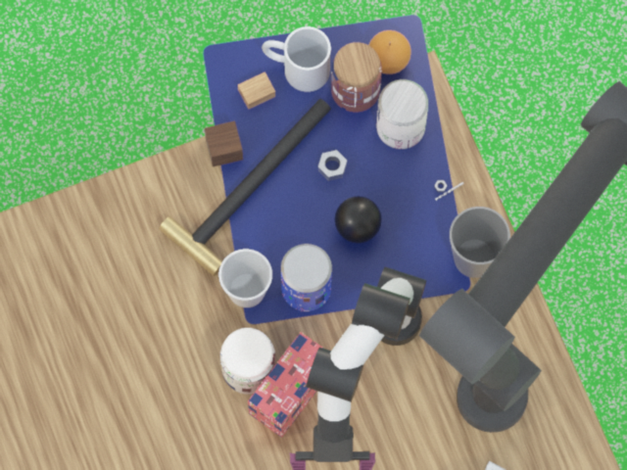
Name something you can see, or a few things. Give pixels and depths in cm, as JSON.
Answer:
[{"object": "jar", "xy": [247, 359], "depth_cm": 362.8}, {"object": "cube", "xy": [223, 144], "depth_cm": 377.8}]

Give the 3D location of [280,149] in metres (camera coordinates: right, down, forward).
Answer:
(-0.050, -0.130, 3.800)

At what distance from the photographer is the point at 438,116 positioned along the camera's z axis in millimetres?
3844

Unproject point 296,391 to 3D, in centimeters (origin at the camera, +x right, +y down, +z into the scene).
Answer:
(-2.5, 22.6, 363.2)

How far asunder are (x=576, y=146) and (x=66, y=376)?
120.8cm

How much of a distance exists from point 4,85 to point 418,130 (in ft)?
3.466

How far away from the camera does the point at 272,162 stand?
379.5 centimetres

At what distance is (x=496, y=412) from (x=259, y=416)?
347mm

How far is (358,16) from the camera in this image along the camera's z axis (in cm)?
458.2

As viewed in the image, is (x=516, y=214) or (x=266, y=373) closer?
(x=266, y=373)

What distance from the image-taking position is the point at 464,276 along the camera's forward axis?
3.768 m

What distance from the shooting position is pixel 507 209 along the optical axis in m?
4.473

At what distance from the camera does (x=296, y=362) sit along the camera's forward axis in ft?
11.958

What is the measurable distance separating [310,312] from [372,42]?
1.403ft

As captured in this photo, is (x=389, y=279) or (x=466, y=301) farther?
(x=389, y=279)

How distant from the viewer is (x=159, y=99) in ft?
14.871

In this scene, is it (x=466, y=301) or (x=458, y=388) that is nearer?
(x=466, y=301)

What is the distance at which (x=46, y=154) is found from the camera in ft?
14.766
